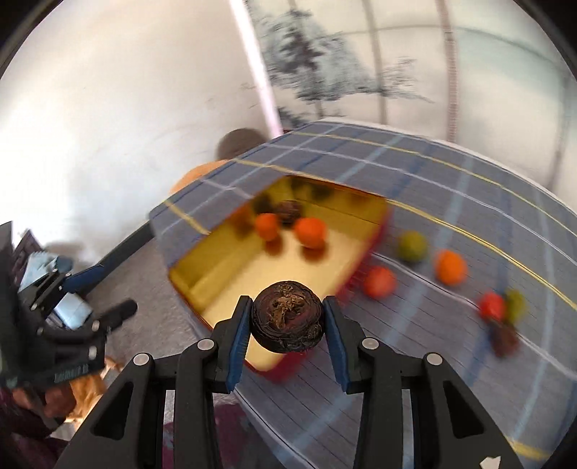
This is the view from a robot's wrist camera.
Which is the more faraway one, point column 205, row 206 or point column 304, row 83? Tell me briefly.
=> I think point column 304, row 83.
Compute the depth of point column 239, row 189 in camera coordinates. Give it in centimetres. Tell me briefly.
=> Roughly 43.8 centimetres.
How far is point column 210, row 140 from where the picture was taken, in centimetres? Tell me briefly.
=> 151.3 centimetres.
Compute the depth of point column 321, row 388 in camera coordinates. Give it in centimetres. Tell me briefly.
=> 16.3 centimetres or so.
How far does the camera sit from point column 300, row 131, in centimetres? Tell me briefly.
=> Around 64.2 centimetres.
depth of point column 356, row 302
Give it in centimetres. Tell me briefly.
=> About 21.6 centimetres from the camera.
